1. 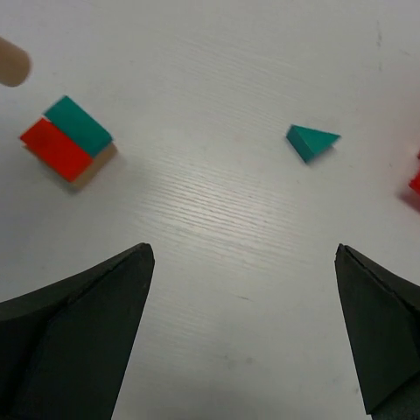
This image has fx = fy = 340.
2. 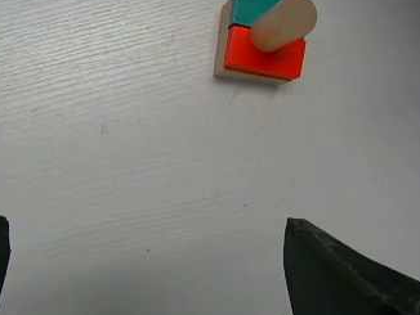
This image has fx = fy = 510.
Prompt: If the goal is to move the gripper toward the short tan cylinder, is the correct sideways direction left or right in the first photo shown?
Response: Left

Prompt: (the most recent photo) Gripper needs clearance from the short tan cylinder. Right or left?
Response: Left

